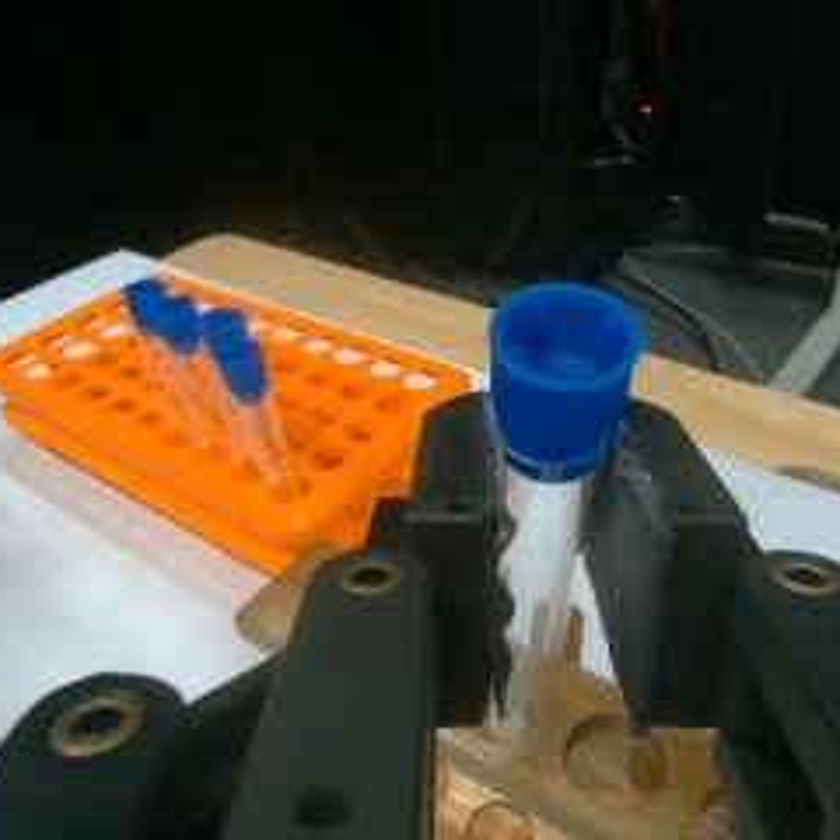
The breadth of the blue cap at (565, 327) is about 1.3 centimeters.
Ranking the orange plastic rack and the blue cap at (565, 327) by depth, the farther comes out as the orange plastic rack.
